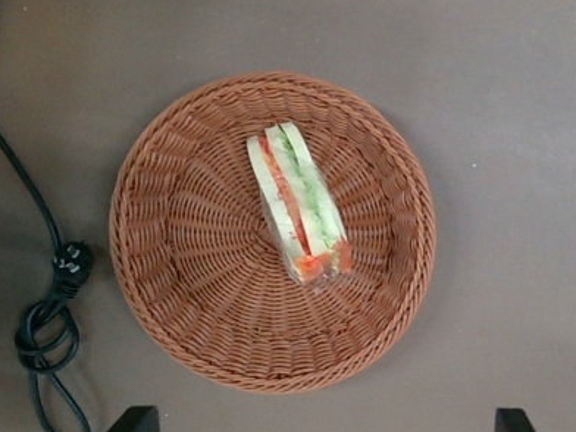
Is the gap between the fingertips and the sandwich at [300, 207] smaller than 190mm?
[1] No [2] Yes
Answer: [1] No
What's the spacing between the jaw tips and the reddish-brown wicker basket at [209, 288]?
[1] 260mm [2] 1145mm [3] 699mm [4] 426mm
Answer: [4] 426mm
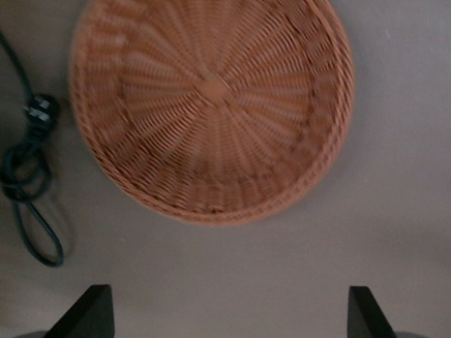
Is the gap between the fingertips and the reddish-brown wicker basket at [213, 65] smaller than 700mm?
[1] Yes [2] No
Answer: [1] Yes
